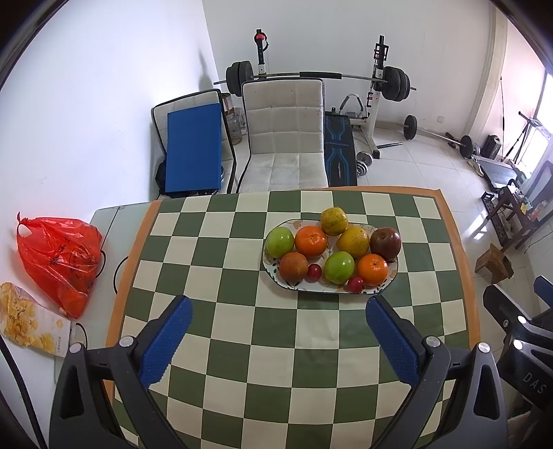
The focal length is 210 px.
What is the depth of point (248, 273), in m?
0.430
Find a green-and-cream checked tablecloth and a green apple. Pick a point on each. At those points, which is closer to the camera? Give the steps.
Green-and-cream checked tablecloth: at (242, 363), depth: about 33.3 cm
Green apple: at (280, 242), depth: about 39.8 cm
Depths: 33.3 < 39.8
Closer to the camera: green-and-cream checked tablecloth
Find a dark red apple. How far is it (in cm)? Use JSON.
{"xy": [385, 244], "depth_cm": 36.4}
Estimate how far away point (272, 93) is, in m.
0.865
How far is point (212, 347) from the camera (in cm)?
35.1
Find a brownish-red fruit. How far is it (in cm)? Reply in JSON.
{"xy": [293, 267], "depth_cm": 36.7}
